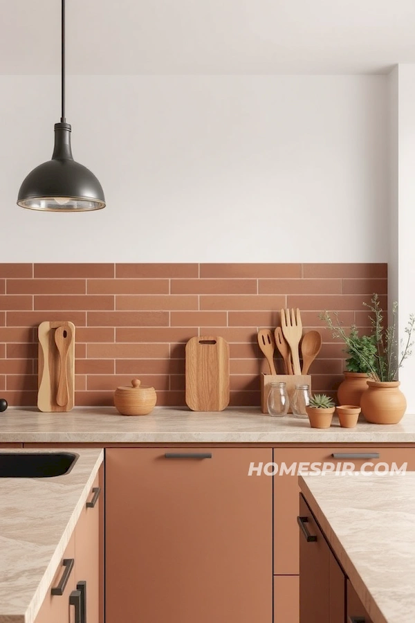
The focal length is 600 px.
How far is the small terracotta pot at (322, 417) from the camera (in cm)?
262.9
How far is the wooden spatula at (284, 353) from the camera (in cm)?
313.5
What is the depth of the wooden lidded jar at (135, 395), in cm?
291.6
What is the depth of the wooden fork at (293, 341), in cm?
313.7
